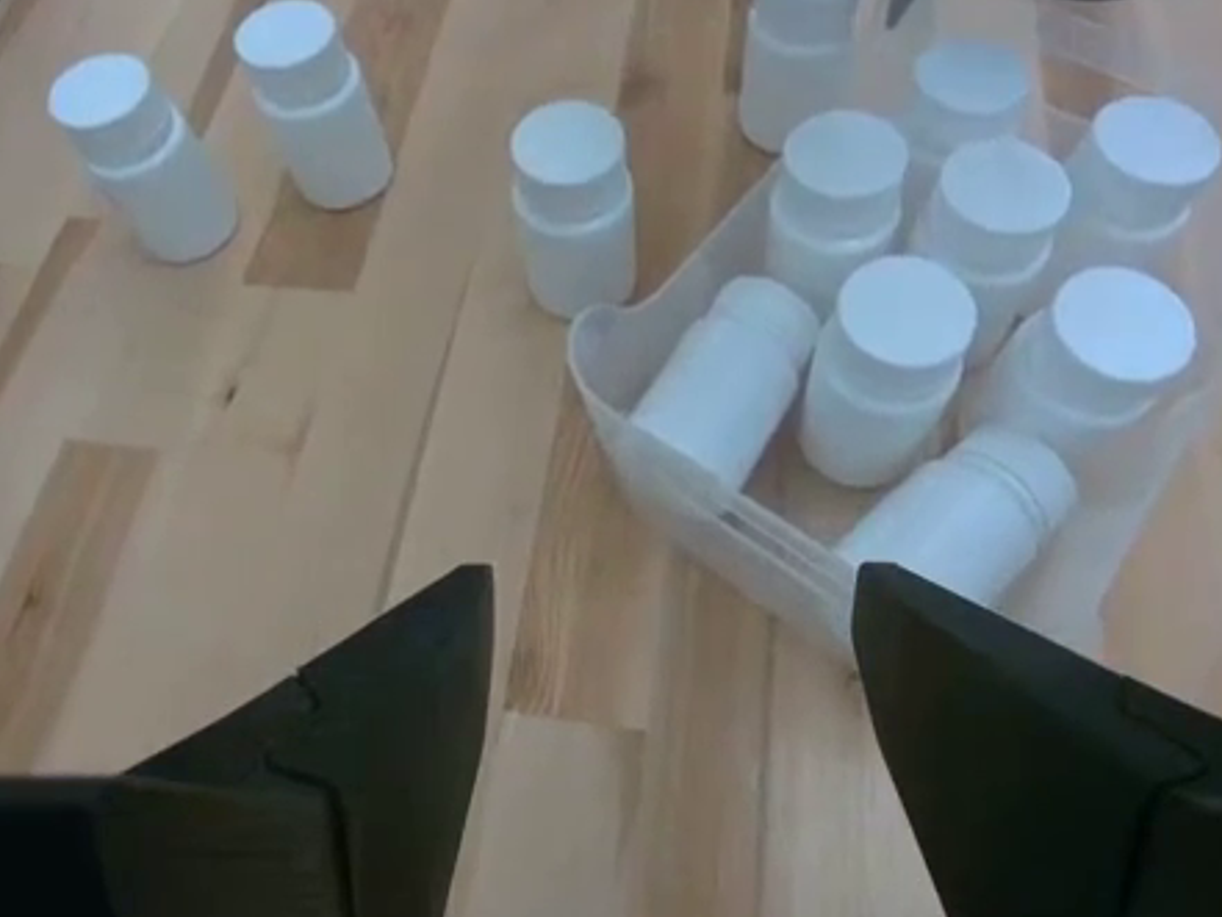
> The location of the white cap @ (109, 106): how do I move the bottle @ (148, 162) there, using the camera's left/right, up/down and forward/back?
Left 0.6 cm; up 1.4 cm; back 1.5 cm
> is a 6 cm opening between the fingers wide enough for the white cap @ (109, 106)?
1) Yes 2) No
1
